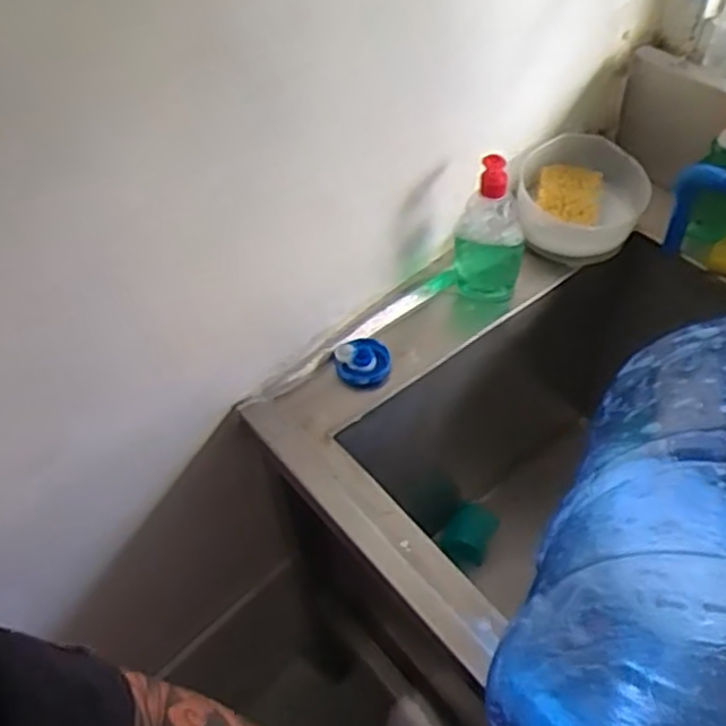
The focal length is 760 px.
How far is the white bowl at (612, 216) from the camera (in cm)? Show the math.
Edges: (514, 194), (651, 194)
Real span ~ 16.0 cm
Span in pixels = 651 - 514 = 137 px
Depth = focal length * real span / span in pixels = 760 * 16.0 / 137 = 88.8 cm
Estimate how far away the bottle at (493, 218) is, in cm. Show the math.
Edges: (489, 154), (488, 302)
Real span ~ 15.7 cm
Span in pixels = sqrt((489 - 488)**2 + (302 - 154)**2) = 148 px
Depth = focal length * real span / span in pixels = 760 * 15.7 / 148 = 80.6 cm
